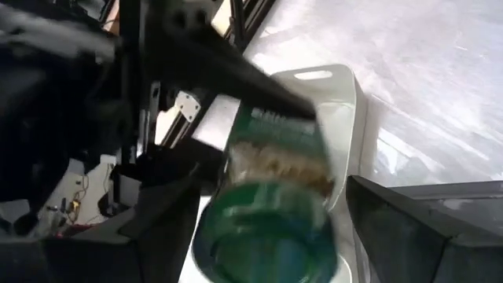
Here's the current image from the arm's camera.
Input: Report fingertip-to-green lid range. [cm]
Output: 4.2
